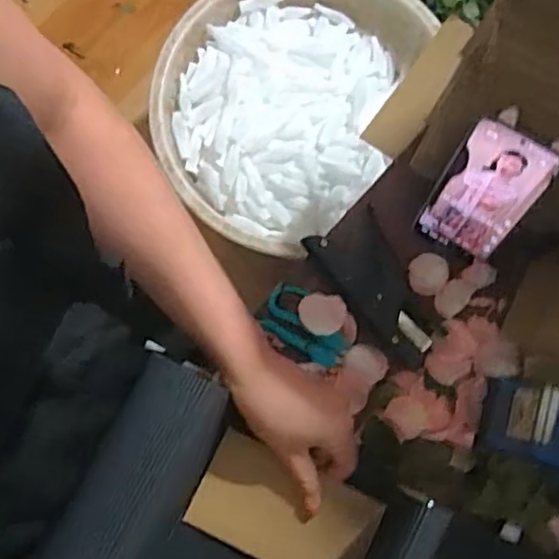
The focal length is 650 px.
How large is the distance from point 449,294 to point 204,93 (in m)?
0.784

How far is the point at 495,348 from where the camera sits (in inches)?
23.20

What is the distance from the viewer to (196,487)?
0.525 metres

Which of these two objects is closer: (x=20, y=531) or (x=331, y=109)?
(x=20, y=531)

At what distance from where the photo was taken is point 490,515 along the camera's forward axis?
542mm

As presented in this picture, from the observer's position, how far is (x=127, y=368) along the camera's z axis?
0.480m

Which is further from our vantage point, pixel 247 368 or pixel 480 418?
pixel 480 418

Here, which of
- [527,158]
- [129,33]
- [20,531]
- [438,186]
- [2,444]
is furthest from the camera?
[129,33]

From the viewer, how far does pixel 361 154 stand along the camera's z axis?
1217 mm

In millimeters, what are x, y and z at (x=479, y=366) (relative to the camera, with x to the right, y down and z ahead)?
(180, 78, 581)

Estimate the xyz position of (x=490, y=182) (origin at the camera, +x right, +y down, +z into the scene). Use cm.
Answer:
(17.4, -7.9, 52.9)

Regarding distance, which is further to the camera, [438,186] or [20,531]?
[438,186]

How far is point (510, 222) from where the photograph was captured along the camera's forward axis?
550 mm

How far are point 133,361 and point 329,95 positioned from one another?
34.43 inches

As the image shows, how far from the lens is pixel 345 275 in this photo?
60.7cm

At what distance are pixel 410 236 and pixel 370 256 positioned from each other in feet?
0.149

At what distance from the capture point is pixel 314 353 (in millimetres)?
604

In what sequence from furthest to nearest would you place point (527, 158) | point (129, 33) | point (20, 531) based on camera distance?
point (129, 33), point (527, 158), point (20, 531)

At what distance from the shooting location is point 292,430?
19.10 inches

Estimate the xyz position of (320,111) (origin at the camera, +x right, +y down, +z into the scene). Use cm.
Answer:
(7.7, -31.3, 120.9)

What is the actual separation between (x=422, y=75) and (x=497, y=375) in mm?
521

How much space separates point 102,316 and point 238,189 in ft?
2.619
